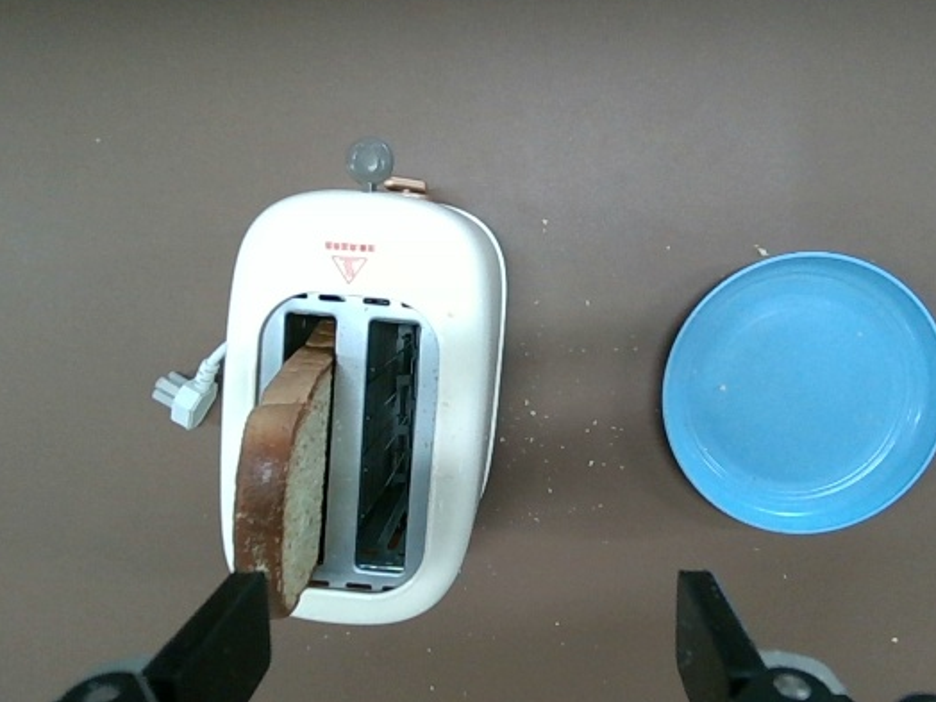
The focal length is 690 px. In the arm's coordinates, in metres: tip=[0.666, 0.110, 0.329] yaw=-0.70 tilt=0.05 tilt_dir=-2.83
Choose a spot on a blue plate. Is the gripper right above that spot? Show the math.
Blue plate: at (808, 386)
Going straight down, the gripper lands at: (517, 350)
Gap right in the picture ≈ 0.206 m
Gap up in the picture ≈ -0.029 m
Picture right, in the arm's axes = (cos(yaw), sin(yaw)) = (cos(-0.70), sin(-0.70)) = (0.765, -0.644)
Picture up, in the arm's axes = (-sin(yaw), cos(yaw)) = (0.644, 0.765)
Move = gap right · picture right + gap up · picture up = 0.206 · (0.765, -0.644) + (-0.029) · (0.644, 0.765) = (0.139, -0.155) m
New position = tip + move = (0.666, 0.110) + (0.139, -0.155) = (0.805, -0.045) m
Length of the move = √(0.139² + (-0.155)²) = 0.208 m
Lined up (within 0.02 m)? 0.208 ≥ 0.02, so no
